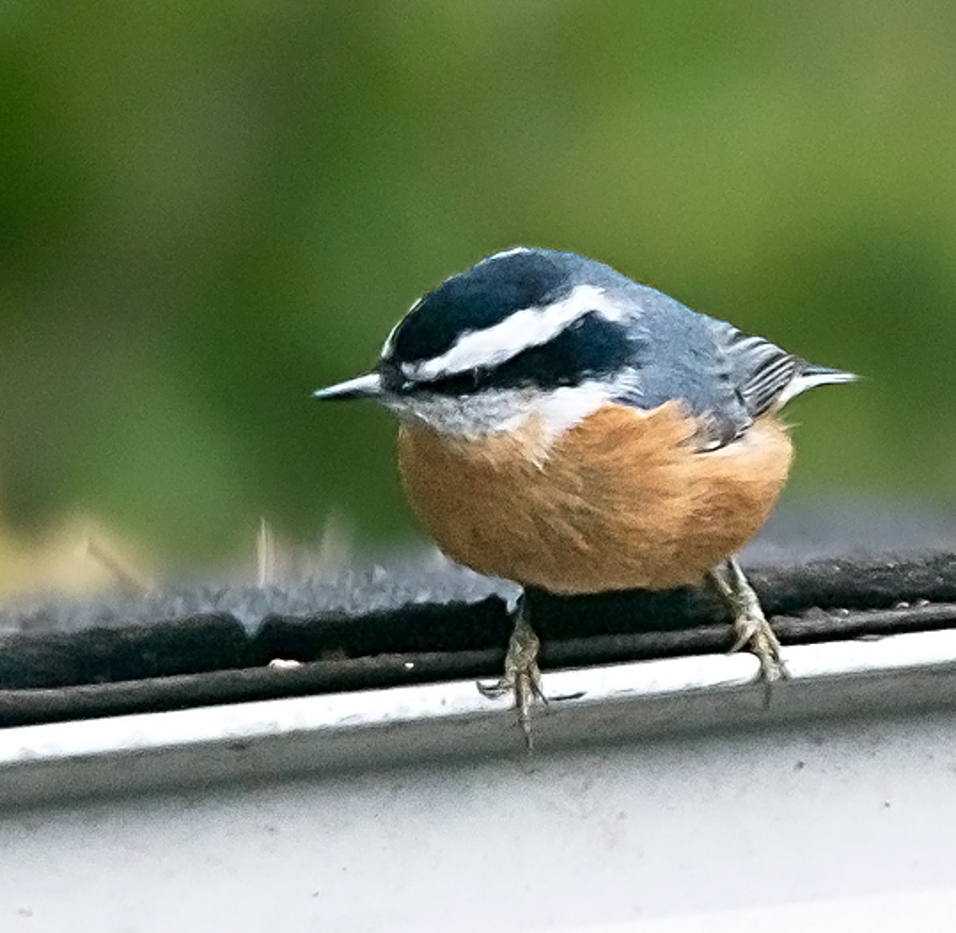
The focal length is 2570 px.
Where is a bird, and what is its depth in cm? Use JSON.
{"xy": [586, 439], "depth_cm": 38.2}
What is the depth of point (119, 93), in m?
0.455
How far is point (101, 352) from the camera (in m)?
0.473
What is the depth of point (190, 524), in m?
0.447
